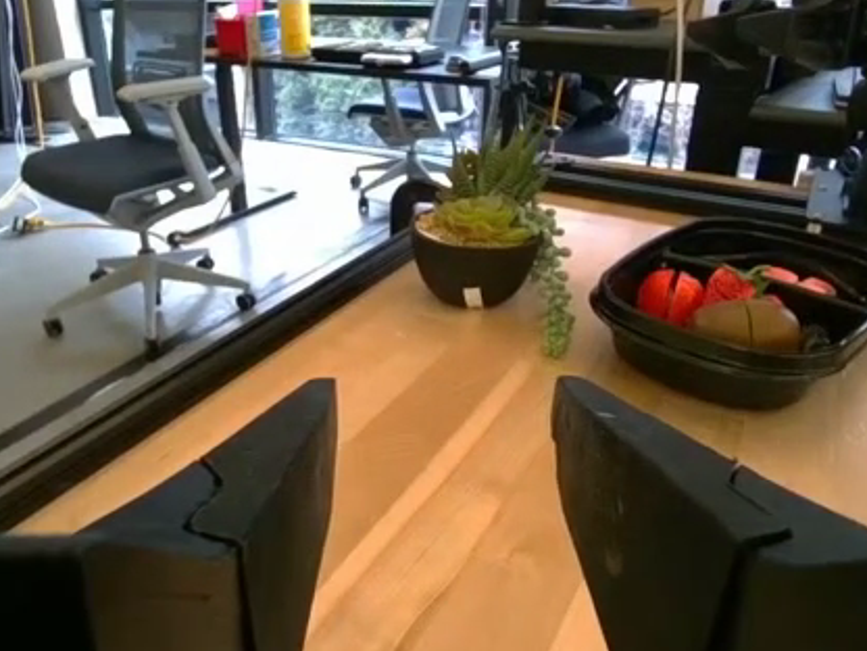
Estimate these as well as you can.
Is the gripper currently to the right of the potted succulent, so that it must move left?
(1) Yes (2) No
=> 2
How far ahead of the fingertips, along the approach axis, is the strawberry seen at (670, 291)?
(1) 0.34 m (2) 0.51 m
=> 1
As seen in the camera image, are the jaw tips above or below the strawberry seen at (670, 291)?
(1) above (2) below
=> 2
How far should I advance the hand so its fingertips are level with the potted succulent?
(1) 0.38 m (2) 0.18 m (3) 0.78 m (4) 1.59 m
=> 1
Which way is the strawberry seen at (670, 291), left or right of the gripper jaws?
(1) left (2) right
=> 2
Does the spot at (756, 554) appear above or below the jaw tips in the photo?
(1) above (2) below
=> 2
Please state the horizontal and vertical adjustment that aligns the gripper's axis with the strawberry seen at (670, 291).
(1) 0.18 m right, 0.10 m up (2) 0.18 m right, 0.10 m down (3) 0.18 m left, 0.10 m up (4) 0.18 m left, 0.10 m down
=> 2
